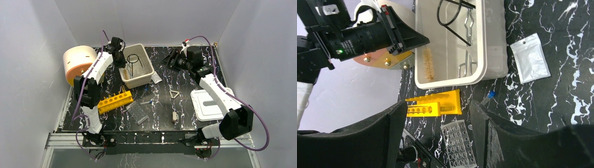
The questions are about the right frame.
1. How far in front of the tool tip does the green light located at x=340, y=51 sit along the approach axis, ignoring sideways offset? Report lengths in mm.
150
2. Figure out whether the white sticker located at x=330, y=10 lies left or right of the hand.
left
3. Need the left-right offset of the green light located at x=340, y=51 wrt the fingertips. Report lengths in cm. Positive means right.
-18.8
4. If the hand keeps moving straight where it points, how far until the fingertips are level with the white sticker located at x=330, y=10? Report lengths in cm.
17.1
